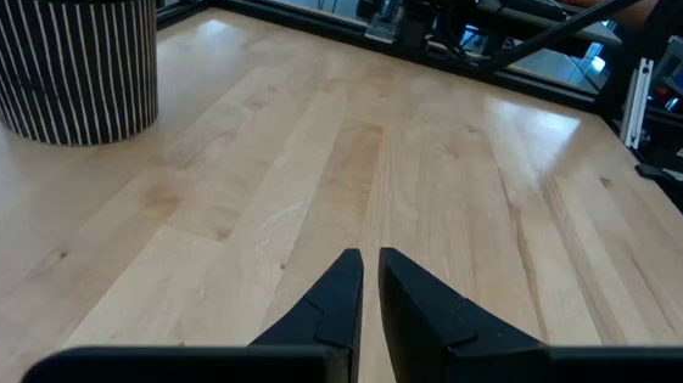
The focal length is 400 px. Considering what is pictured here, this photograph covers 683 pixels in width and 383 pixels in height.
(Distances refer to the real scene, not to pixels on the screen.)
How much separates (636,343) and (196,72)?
1.693 ft

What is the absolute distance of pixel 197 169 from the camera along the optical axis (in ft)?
1.119

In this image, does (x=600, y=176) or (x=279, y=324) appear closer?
(x=279, y=324)

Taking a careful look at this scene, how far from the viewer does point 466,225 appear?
1.176 ft

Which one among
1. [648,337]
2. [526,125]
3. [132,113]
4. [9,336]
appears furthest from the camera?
[526,125]

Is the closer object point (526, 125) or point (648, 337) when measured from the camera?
point (648, 337)

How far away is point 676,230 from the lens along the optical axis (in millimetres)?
433

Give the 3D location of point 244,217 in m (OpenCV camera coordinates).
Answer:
(-0.076, 0.020, 0.307)

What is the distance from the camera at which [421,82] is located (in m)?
0.630

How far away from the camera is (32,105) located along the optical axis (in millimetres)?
304

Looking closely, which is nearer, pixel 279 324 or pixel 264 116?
pixel 279 324

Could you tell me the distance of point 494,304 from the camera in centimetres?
29.0

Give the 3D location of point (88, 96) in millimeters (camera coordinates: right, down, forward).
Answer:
(-204, -76, 312)

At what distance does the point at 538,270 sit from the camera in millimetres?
331

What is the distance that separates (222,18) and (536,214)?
573 mm

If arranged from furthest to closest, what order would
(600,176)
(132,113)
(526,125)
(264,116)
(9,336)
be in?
(526,125) → (600,176) → (264,116) → (132,113) → (9,336)

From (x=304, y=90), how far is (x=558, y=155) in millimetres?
344

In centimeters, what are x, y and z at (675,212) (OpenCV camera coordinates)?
(39.7, 2.5, 47.0)

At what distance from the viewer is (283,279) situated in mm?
267

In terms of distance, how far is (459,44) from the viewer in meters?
0.711

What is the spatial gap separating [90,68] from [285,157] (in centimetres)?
17.3

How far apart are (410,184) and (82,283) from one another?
11.13 inches

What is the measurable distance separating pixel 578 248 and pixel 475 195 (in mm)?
105
